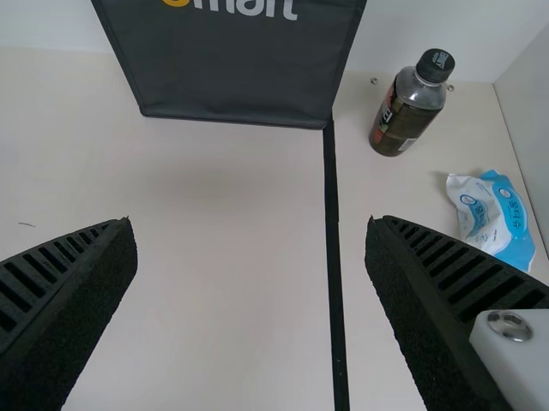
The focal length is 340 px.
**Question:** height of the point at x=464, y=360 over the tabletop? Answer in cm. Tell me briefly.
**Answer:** It's 36.8cm up.

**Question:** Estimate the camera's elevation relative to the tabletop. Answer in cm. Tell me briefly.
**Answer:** The camera is at 43.2cm.

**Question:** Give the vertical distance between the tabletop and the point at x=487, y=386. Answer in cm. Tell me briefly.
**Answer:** Its height is 37.1cm.

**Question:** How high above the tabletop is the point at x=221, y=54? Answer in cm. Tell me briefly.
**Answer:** Its height is 12.6cm.

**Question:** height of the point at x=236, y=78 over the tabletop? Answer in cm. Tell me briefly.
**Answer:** It's 9.0cm up.

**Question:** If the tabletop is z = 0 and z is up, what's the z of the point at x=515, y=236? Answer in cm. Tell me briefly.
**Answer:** Its height is 5.6cm.

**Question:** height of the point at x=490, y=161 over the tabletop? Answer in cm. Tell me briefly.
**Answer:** It's 0.0cm up.

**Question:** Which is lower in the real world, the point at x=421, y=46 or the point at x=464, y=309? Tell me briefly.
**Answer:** It's the point at x=421, y=46.

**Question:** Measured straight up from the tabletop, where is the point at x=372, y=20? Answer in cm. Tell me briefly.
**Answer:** Its height is 9.6cm.

